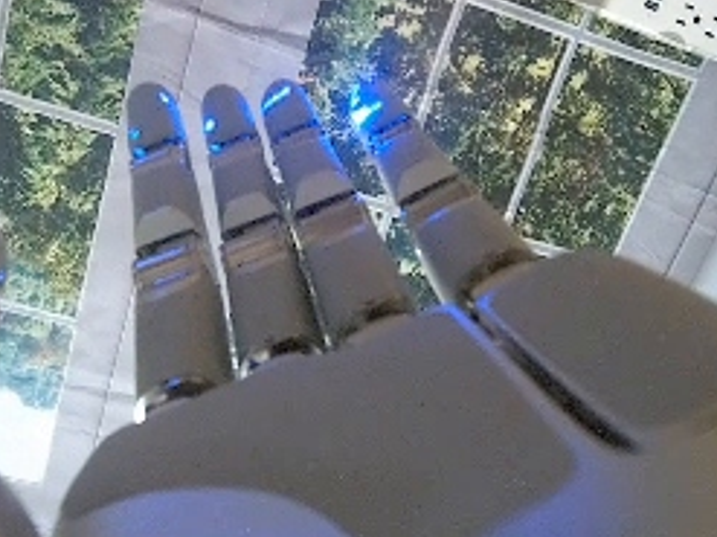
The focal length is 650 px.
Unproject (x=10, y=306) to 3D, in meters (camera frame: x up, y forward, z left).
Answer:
(-0.035, 0.605, 0.346)

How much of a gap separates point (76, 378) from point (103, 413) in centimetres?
4.7

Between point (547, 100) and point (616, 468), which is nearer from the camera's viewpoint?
point (616, 468)

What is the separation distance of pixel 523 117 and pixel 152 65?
0.354m

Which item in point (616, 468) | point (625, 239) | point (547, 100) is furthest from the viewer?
point (625, 239)

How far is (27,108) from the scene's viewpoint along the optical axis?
0.534 meters

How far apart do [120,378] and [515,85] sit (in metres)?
0.476

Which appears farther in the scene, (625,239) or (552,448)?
(625,239)

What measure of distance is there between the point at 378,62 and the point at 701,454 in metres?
0.560

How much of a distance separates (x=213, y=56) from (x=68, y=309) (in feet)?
0.898

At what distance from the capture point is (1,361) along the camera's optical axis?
628 mm

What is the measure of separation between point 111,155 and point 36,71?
9.4 cm

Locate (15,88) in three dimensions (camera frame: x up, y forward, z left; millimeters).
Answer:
(146, 524, 304)

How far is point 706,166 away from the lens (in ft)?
2.248

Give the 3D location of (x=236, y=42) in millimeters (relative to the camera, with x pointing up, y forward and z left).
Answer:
(185, 551, 110)

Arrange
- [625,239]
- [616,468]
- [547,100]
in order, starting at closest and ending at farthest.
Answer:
[616,468] → [547,100] → [625,239]

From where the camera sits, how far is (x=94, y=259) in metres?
0.604

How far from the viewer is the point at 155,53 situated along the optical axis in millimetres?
539

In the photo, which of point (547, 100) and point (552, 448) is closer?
point (552, 448)

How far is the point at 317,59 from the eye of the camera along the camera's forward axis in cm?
57.4

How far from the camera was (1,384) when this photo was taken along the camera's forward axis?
638mm

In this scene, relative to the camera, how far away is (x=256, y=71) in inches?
22.24

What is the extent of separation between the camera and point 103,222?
0.590 meters
